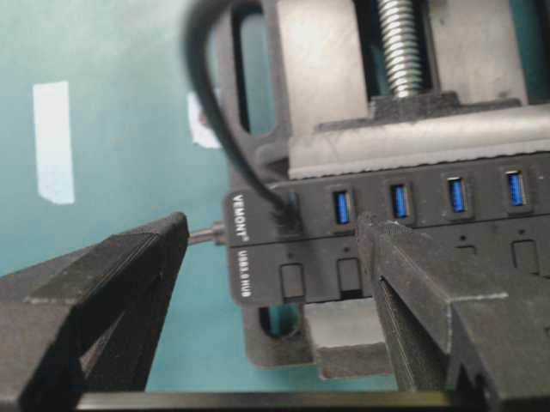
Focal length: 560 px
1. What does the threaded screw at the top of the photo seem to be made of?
Metal
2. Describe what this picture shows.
A gripper's dark jaws reach toward a black USB hub with a cable plugged in, held in a metal vise on a teal surface.
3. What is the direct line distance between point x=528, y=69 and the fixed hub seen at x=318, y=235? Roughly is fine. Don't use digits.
one hundred forty-one millimetres
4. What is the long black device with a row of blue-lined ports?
It is a USB hub.
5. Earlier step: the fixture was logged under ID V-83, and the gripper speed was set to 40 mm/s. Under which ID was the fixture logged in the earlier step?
V-83
